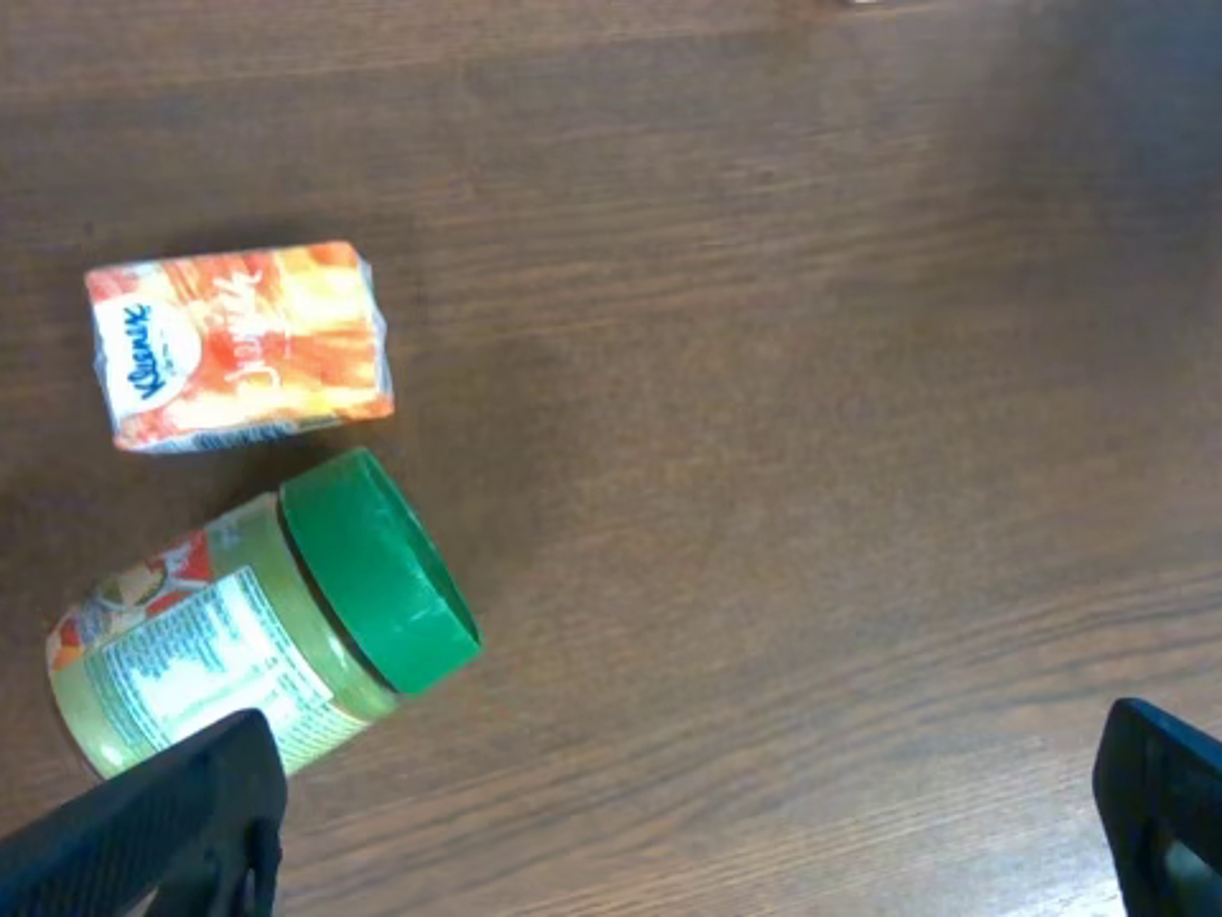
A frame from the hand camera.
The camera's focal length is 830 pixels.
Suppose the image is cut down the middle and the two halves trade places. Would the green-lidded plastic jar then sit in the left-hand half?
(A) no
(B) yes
(A)
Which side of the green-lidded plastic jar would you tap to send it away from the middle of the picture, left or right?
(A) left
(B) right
(B)
